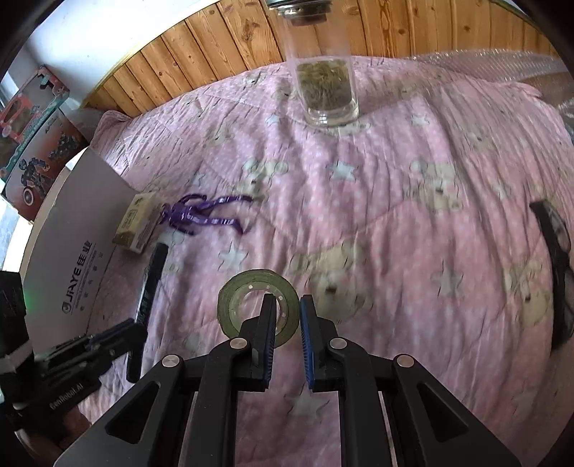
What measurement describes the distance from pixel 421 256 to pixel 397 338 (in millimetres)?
59

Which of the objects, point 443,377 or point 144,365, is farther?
point 144,365

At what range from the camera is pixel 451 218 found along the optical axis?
0.137 meters

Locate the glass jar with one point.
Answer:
(327, 79)

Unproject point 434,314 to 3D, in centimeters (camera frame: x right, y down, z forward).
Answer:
(9.6, 4.6, 11.5)

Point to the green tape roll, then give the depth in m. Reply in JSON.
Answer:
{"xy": [244, 287], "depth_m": 0.125}

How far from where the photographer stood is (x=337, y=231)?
162 mm

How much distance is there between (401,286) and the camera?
130mm

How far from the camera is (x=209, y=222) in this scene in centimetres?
19.5

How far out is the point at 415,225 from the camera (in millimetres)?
145

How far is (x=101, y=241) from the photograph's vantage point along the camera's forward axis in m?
0.220

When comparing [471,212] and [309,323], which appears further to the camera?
[471,212]

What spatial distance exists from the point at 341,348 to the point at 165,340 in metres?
0.163

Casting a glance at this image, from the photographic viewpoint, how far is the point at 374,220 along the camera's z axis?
6.17 inches

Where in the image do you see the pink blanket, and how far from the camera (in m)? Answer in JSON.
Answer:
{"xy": [395, 201], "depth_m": 0.158}

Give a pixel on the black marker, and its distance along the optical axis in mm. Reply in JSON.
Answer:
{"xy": [151, 284], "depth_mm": 165}

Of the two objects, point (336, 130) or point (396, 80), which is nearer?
point (336, 130)

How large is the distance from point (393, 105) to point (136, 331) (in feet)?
1.177

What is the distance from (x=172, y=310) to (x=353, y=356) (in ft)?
0.542

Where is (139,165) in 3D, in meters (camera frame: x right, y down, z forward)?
(-0.279, -0.149, 0.332)

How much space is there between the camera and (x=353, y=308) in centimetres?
13.4
